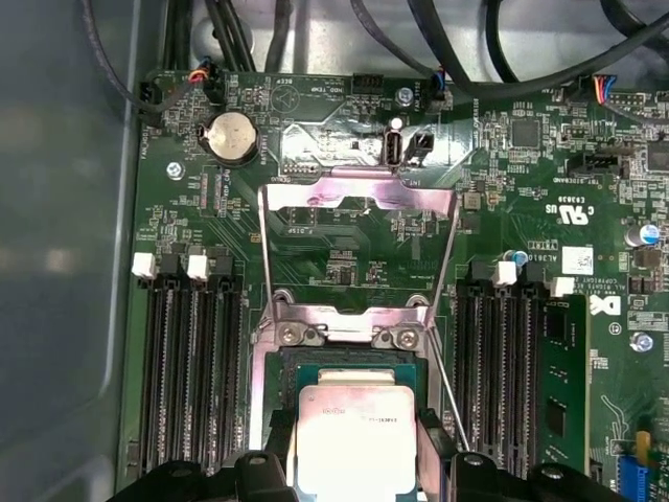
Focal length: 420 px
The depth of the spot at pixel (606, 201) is 173 mm.
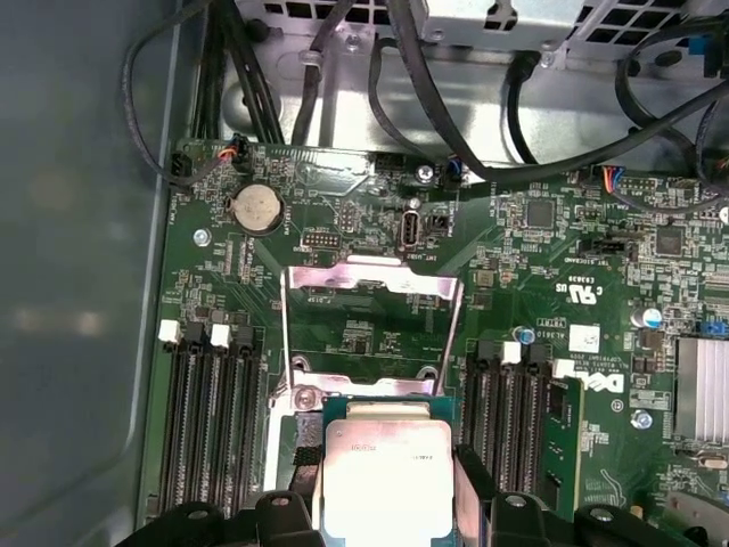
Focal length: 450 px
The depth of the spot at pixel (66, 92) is 132 mm.
